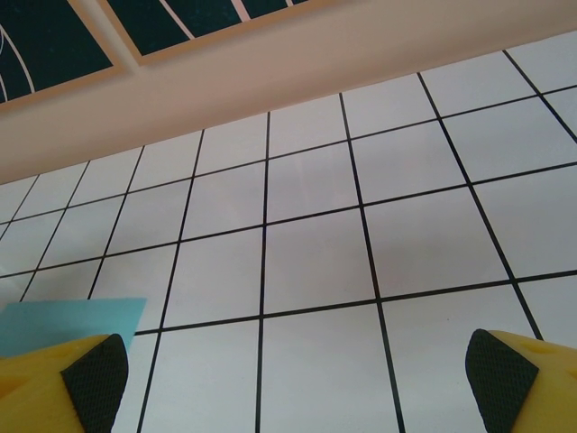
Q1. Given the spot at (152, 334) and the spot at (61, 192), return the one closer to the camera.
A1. the spot at (152, 334)

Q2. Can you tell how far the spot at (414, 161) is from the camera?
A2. ~14.3 inches

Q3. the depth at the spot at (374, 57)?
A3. ~18.0 inches

